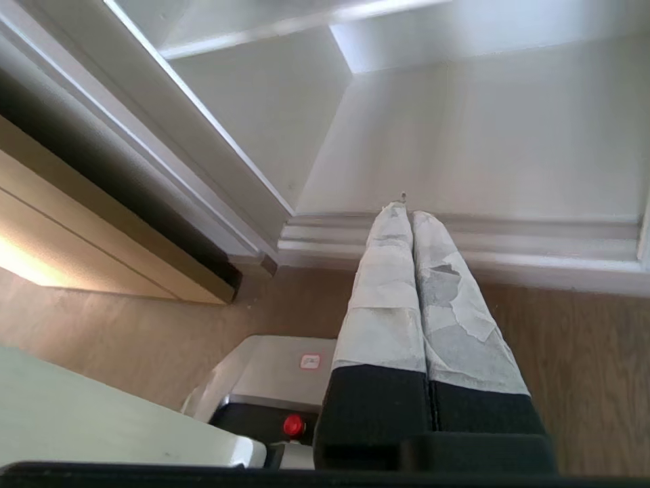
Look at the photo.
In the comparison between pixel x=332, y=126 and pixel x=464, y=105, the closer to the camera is pixel x=464, y=105.
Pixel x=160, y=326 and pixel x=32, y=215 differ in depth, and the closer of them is pixel x=32, y=215.
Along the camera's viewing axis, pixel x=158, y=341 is 1126 mm out.
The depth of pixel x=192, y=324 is 1104 mm.
